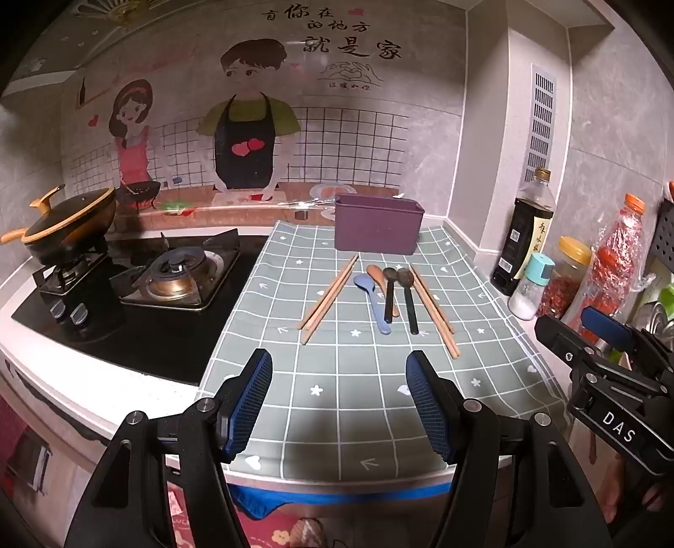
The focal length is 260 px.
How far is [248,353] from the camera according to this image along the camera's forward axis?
303mm

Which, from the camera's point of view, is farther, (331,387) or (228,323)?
(228,323)

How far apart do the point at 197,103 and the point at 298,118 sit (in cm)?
28.1

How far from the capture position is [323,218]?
65.4 centimetres

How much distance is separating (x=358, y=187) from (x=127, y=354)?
60.4 centimetres

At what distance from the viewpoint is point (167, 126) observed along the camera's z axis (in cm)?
49.2

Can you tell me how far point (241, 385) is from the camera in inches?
3.29

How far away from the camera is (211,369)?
10.46 inches

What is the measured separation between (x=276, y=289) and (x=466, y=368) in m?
0.315

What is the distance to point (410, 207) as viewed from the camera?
571 millimetres

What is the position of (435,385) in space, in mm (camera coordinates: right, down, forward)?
(36, 37, 85)

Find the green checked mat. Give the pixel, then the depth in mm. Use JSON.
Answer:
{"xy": [358, 401], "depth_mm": 261}

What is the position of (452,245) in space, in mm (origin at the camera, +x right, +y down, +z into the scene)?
(271, -92, 571)

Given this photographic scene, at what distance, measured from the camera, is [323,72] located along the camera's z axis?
1.490 ft

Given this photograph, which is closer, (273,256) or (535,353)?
(535,353)

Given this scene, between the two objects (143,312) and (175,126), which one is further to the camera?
(175,126)

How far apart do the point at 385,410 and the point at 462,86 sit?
716 millimetres

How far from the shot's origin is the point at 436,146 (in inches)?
21.90
